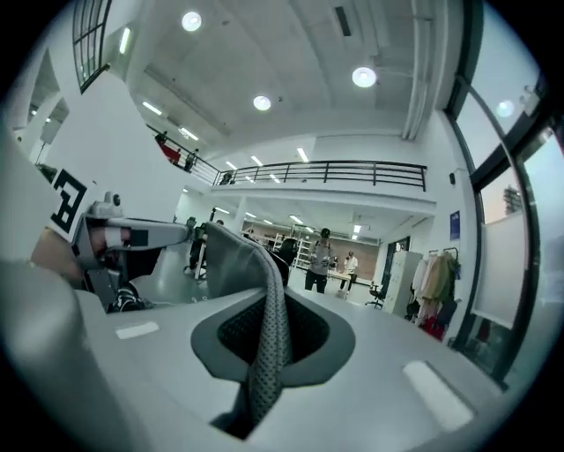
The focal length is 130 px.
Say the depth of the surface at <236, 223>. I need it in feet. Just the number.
13.8

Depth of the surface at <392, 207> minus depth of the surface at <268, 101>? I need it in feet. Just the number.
-2.3

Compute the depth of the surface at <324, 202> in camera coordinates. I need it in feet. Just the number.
10.3

